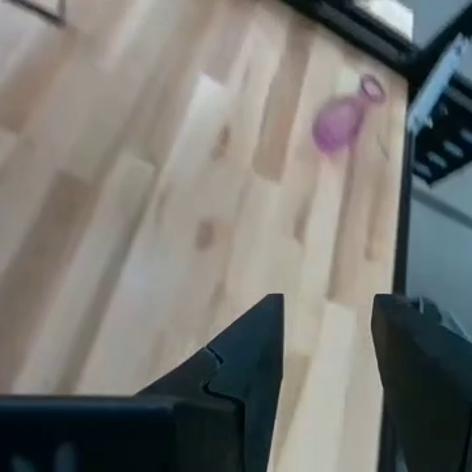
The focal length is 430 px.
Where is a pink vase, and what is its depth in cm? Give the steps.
Pixel: (338, 123)
Endpoints: (317, 145), (379, 83)
Apparent span = sqrt((379 - 317)^2 + (145 - 83)^2) = 88 px
Physical span: about 11.2 cm
Distance from the camera = focal length * physical span / apparent span = 430 * 11.2 / 88 = 54.7 cm
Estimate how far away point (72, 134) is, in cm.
42.0
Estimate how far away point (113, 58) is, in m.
0.47
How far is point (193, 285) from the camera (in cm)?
42.9
